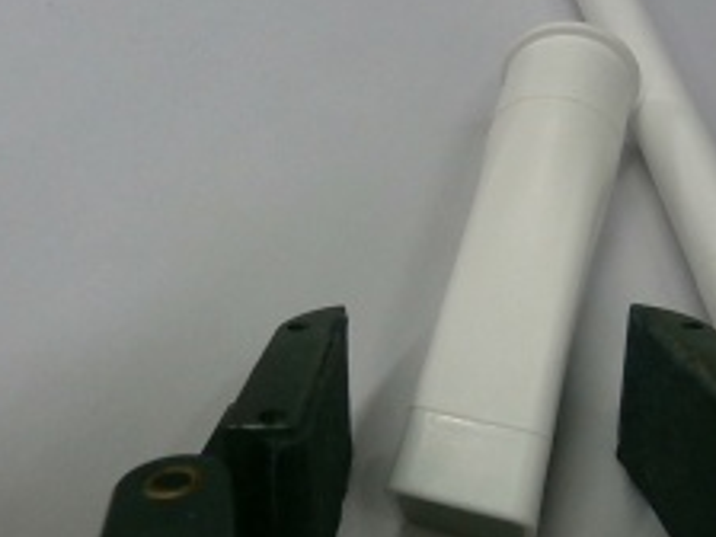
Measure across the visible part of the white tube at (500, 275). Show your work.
Physical size ≈ 2.1 cm
Endpoints: (453, 265), (581, 294)
Size in pixels = √((581 - 453)² + (294 - 265)²) = 131 px
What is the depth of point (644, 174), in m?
0.144
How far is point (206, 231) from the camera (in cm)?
14.3
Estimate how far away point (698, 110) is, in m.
0.153
